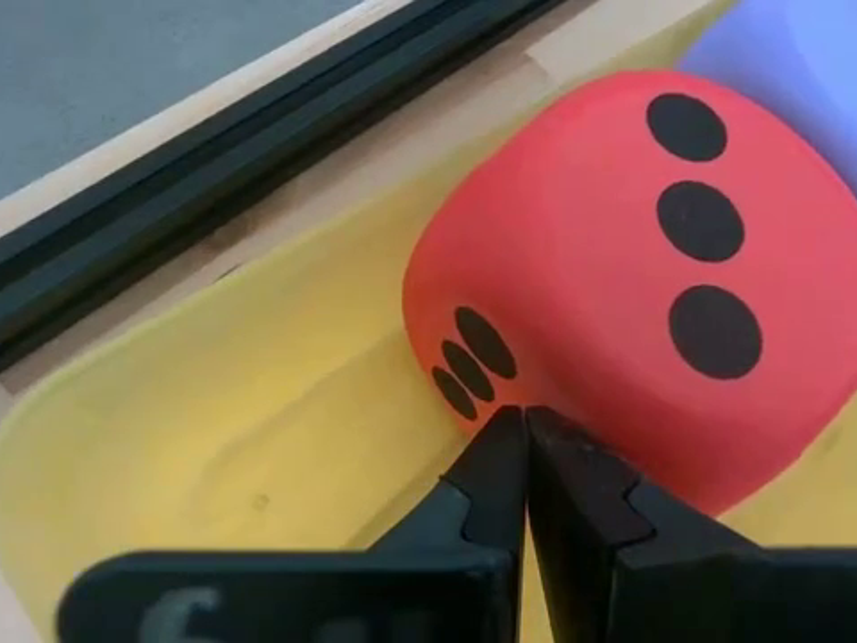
The real-world width of the red die near column 648, row 292 is close to 2.9 inches.
Of the yellow tray near column 241, row 431 and the red die near column 648, row 292, the one in front from the camera's view is the red die.
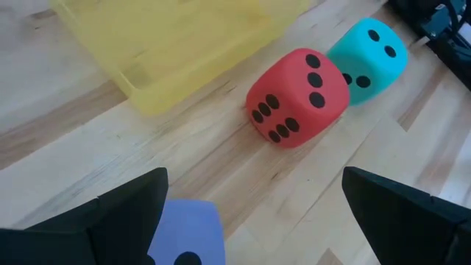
Of the red die near column 298, row 96 and the yellow tray near column 164, row 43, the one in front from the camera's view is the red die.
